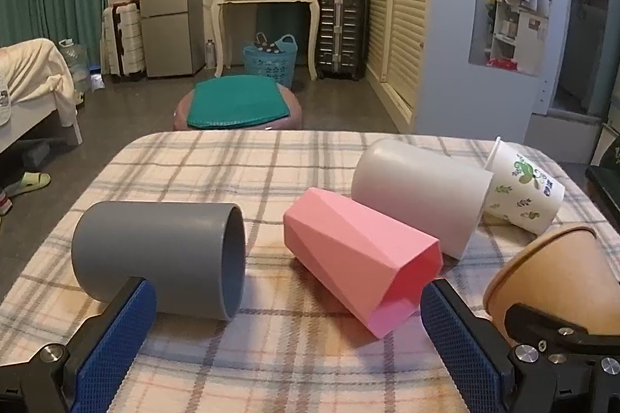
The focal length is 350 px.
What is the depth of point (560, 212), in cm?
28.8
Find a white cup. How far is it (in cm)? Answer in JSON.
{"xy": [525, 195], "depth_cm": 24.3}
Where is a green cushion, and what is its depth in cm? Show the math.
Pixel: (232, 101)
Endpoints: (190, 108), (280, 95)
Size in the image = √((280 - 190)² + (108 - 95)²) = 91 px
Physical size ≈ 18.4 cm
Distance = focal length · physical size / size in the image = 350 · 18.4 / 91 = 70.8 cm
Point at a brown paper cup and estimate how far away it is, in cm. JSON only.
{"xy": [563, 276], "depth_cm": 12.5}
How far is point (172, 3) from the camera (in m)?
2.199
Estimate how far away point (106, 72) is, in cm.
268.8
